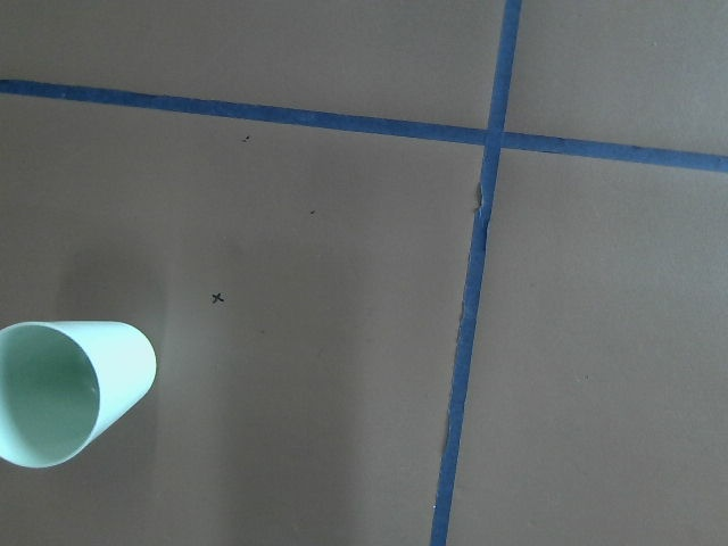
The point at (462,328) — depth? 33.9 cm
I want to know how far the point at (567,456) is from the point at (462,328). 10.6 cm
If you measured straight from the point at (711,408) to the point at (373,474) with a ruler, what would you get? 21.9 cm
